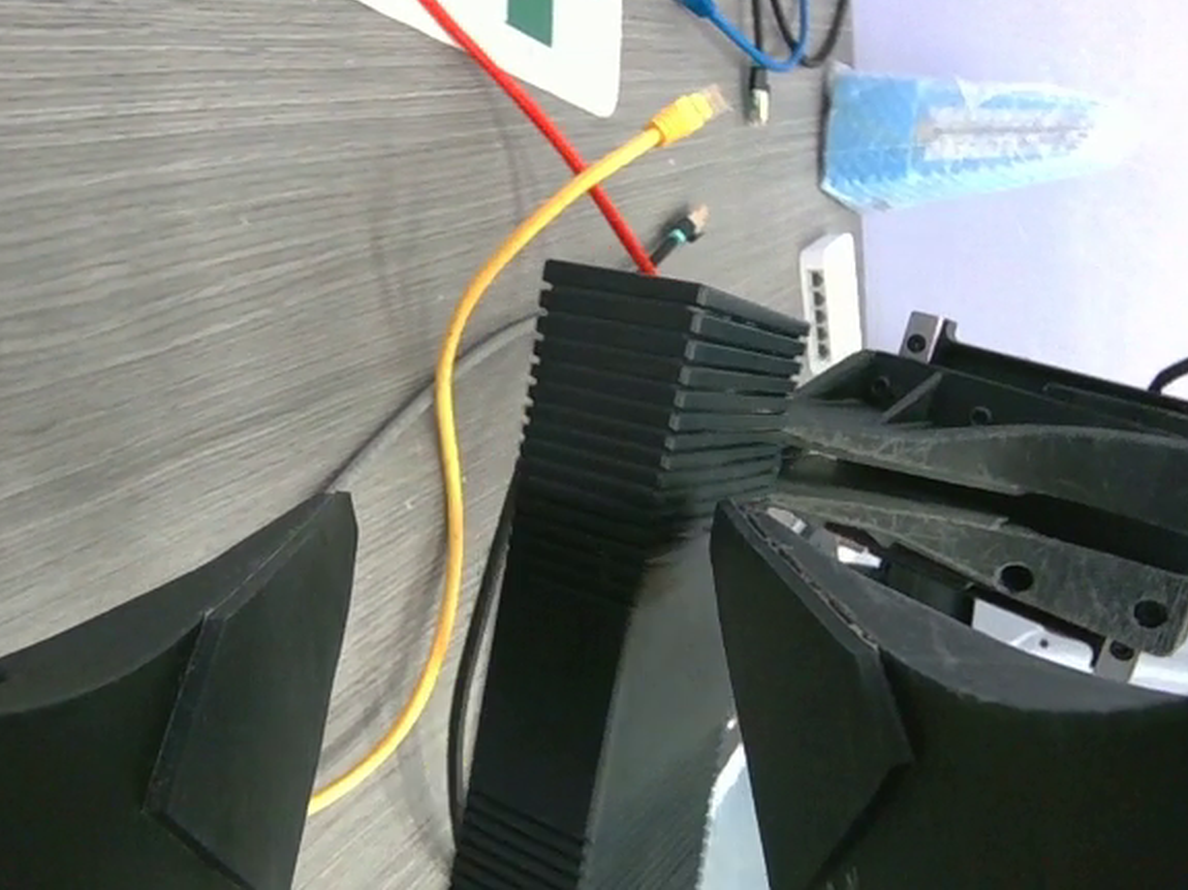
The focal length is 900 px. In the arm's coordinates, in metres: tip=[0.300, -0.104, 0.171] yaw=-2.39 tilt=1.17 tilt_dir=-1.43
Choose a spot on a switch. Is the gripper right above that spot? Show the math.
Switch: at (641, 436)
Spot straight below the gripper: (526, 506)
Error right in the picture ≈ 0.001 m
Error up in the picture ≈ 0.013 m
Picture right, in the arm's axes = (cos(yaw), sin(yaw)) = (cos(-2.39), sin(-2.39)) = (-0.731, -0.683)
Picture up, in the arm's axes = (-sin(yaw), cos(yaw)) = (0.683, -0.731)
Move = error right × picture right + error up × picture up = 0.001 × (-0.731, -0.683) + 0.013 × (0.683, -0.731) = (0.008, -0.010) m
New position = tip + move = (0.300, -0.104) + (0.008, -0.010) = (0.308, -0.114) m
Length of the move = √(0.008² + (-0.010)²) = 0.013 m
Lined up (within 0.02 m)? 0.013 < 0.02, so yes
